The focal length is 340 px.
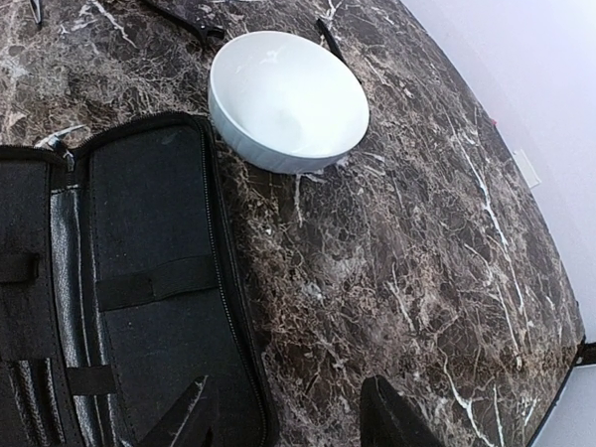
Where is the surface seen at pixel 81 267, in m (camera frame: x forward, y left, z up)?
(0.179, 0.133, -0.028)

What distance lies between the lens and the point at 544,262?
39.8 centimetres

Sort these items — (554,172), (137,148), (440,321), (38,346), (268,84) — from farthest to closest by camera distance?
(554,172) → (440,321) → (268,84) → (137,148) → (38,346)

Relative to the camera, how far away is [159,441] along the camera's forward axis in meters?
0.058

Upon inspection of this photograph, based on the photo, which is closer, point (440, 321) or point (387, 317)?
point (387, 317)

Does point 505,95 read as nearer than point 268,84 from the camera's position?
No

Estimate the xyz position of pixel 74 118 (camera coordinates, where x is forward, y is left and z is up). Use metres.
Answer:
(0.215, 0.173, 0.081)

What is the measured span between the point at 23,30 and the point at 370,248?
390 mm

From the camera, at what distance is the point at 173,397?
16.6cm

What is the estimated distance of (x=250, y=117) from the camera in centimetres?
26.2

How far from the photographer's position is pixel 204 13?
0.304 m

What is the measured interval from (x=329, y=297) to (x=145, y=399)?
14.8 cm

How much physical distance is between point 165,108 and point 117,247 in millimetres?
124

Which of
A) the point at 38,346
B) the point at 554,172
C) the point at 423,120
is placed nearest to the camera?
the point at 38,346

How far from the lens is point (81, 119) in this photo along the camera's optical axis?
218mm

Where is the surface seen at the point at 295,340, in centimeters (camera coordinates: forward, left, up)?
(22.9, 0.1, -8.2)

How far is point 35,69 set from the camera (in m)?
0.211

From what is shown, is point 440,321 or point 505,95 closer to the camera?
point 440,321

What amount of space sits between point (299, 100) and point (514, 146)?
1.330 feet

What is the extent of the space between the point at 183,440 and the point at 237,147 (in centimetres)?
17.9

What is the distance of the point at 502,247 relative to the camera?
361 millimetres

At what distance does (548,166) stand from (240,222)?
0.483 metres

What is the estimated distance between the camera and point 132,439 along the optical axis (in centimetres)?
15.6
